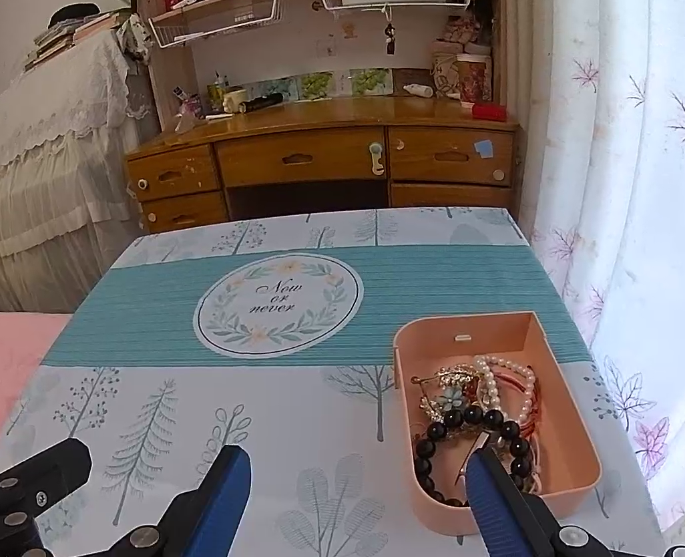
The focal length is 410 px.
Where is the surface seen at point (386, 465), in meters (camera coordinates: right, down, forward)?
(0.033, 0.139, 0.283)

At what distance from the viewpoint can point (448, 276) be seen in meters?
0.488

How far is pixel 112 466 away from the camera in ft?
0.983

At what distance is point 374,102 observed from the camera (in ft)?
4.287

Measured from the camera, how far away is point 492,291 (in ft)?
1.493

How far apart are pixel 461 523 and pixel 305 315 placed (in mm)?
285

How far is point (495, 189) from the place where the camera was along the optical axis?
1.062m

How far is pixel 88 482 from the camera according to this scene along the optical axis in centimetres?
28.5

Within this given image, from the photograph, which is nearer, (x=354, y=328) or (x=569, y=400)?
(x=569, y=400)

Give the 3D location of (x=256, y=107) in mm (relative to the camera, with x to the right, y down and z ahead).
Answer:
(-324, -658, 1438)

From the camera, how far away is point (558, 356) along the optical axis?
356 millimetres

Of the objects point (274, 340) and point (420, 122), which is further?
point (420, 122)

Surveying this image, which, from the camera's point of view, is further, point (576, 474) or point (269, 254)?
point (269, 254)

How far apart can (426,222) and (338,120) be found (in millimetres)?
574

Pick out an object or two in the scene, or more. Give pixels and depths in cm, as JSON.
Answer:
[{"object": "tray", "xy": [561, 392], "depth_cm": 27.3}]

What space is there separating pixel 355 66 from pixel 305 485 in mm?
1528

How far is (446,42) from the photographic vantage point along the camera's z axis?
125.8cm

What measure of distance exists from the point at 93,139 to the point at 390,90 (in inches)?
43.26
